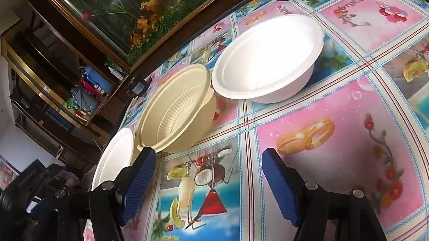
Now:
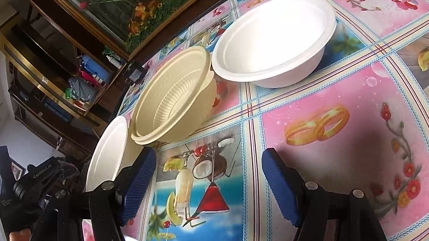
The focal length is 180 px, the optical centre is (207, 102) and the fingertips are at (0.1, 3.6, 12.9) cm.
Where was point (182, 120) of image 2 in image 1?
[185, 133]
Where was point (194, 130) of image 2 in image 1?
[196, 141]
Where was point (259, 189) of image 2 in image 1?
[254, 194]
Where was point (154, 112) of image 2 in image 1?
[157, 125]
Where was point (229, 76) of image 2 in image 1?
[227, 94]
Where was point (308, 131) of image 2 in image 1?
[297, 141]
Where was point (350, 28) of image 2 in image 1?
[339, 44]
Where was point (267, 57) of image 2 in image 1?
[263, 74]
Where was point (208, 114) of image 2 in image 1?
[208, 126]
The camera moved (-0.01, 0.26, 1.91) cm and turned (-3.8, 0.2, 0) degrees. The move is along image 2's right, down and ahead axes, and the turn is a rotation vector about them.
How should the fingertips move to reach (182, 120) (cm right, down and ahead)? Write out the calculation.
In image 1: (185, 133)
Lens distortion: small
Without the rotation = (185, 133) rotated by (3.8, -0.2, 0) degrees = (185, 121)
Shift in x = 185 - 182 = 3 px, too small to triangulate
Depth ≈ 16.9 cm
Right of the camera = (x - centre x) · depth / focal length = (182 - 207) · 16.9 / 180 = -2.3 cm
Down from the camera = (y - centre y) · depth / focal length = (120 - 102) · 16.9 / 180 = 1.7 cm
From the fingertips = (right, down, depth) - fingertips = (-2.3, 1.7, 16.9) - (0.1, 3.6, 12.9) = (-2.4, -1.9, 4.0) cm
If I closed now, would that point be between the fingertips? no
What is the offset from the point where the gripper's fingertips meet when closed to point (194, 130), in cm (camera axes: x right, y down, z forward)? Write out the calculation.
In image 1: (196, 141)
Lens distortion: small
Without the rotation = (196, 141) rotated by (3.8, -0.2, 0) degrees = (196, 129)
Shift in x = 196 - 194 = 2 px, too small to triangulate
Depth ≈ 19.9 cm
Right of the camera = (x - centre x) · depth / focal length = (194 - 207) · 19.9 / 180 = -1.4 cm
Down from the camera = (y - centre y) · depth / focal length = (130 - 102) · 19.9 / 180 = 3.1 cm
From the fingertips = (right, down, depth) - fingertips = (-1.4, 3.1, 19.9) - (0.1, 3.6, 12.9) = (-1.5, -0.5, 7.0) cm
If I closed now, would that point be between the fingertips? no
